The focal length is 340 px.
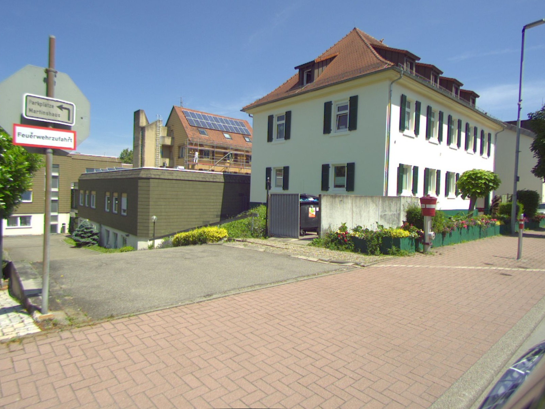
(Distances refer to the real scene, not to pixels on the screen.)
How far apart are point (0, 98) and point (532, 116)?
56.2ft

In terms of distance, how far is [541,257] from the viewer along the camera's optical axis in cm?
896

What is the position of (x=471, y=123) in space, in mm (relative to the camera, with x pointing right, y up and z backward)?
(14718, 5789, -26157)

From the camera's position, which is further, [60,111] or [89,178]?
[89,178]

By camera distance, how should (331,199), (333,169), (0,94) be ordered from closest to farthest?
(0,94) < (331,199) < (333,169)

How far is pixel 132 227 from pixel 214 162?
2436 cm

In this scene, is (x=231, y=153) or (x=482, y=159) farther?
(x=231, y=153)

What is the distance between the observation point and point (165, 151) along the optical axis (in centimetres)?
4769

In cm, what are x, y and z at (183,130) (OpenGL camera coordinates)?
(-1195, 962, -4466)

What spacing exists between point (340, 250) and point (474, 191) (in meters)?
12.7

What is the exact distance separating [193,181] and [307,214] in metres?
14.4

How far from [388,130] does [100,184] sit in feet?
78.6

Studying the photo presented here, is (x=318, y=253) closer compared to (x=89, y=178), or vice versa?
(x=318, y=253)

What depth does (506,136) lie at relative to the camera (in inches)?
1293

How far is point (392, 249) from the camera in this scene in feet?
27.5

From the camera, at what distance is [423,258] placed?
26.1 feet

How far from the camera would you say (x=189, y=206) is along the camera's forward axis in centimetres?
2420

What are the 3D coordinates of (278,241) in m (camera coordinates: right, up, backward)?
(0.17, -1.14, -10.76)

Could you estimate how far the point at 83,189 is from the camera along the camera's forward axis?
1321 inches

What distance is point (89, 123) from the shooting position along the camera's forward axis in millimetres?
3909

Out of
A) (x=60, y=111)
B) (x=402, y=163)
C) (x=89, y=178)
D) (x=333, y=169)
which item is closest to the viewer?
(x=60, y=111)

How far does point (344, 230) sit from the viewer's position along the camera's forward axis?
969 centimetres

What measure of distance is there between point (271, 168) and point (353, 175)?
6729mm
